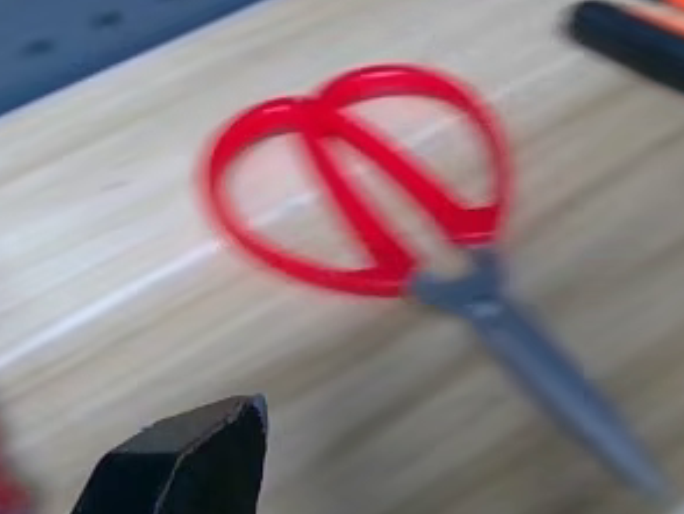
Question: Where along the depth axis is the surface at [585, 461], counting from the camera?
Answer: The camera is 203 mm from the surface at [585, 461].

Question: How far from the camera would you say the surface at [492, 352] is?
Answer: Estimated at 228 mm.

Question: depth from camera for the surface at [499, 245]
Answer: The camera is 252 mm from the surface at [499, 245].

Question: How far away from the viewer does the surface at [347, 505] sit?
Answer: Maybe 205 mm.

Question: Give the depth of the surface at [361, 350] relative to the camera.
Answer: Close to 235 mm.

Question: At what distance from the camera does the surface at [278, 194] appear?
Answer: About 278 mm.

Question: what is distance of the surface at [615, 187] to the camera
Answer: It's roughly 261 mm from the lens.

